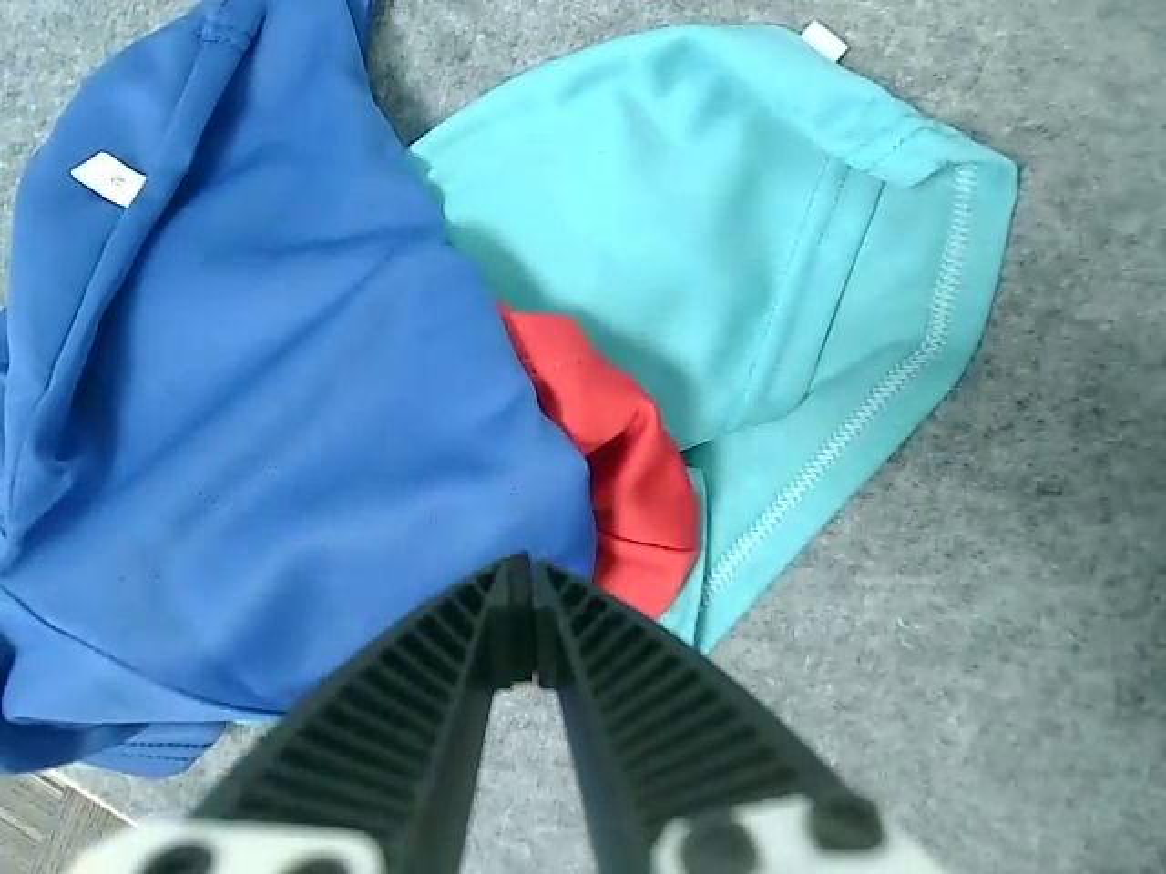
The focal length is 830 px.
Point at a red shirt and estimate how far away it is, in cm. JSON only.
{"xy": [629, 481], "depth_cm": 20.2}
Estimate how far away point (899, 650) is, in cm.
24.3
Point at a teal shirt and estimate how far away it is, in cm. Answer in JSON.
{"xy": [729, 239], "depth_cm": 22.3}
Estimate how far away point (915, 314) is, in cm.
22.4
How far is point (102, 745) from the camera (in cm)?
22.0
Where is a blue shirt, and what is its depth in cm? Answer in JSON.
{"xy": [257, 403], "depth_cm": 19.8}
